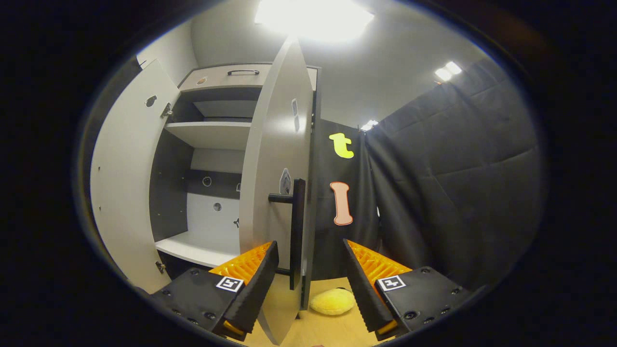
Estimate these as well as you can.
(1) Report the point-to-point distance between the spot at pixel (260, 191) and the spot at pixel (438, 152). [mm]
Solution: The spot at pixel (260, 191) and the spot at pixel (438, 152) are 842 millimeters apart.
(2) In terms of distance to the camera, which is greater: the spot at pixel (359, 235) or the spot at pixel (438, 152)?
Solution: Out of the spot at pixel (359, 235) and the spot at pixel (438, 152), the one further from the camera is the spot at pixel (359, 235).
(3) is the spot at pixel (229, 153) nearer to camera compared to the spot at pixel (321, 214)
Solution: Yes.
